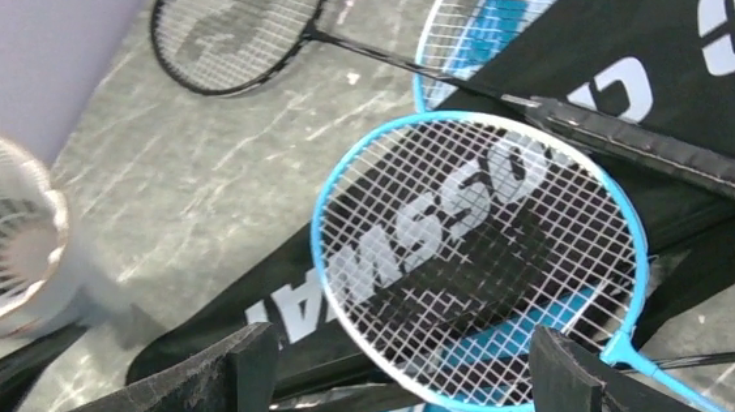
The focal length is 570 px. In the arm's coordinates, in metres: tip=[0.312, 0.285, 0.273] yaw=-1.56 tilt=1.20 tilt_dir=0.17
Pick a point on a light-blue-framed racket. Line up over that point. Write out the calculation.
Light-blue-framed racket: pixel (478, 236)
Where the gripper would land: (563, 400)
Gap right in the picture: about -0.046 m
Gap up in the picture: about 0.111 m
Picture right, in the arm's axes = (cos(yaw), sin(yaw)) = (cos(-1.56), sin(-1.56)) = (0.011, -1.000)
Picture up, in the arm's axes = (-sin(yaw), cos(yaw)) = (1.000, 0.011)
Move = gap right * picture right + gap up * picture up = -0.046 * (0.011, -1.000) + 0.111 * (1.000, 0.011) = (0.110, 0.047) m
New position = tip + move = (0.312, 0.285) + (0.110, 0.047) = (0.422, 0.332) m
Distance to move = sqrt(0.110^2 + 0.047^2) = 0.120 m
Lined up to begin with (within 0.02 m)? 0.120 >= 0.02, so no
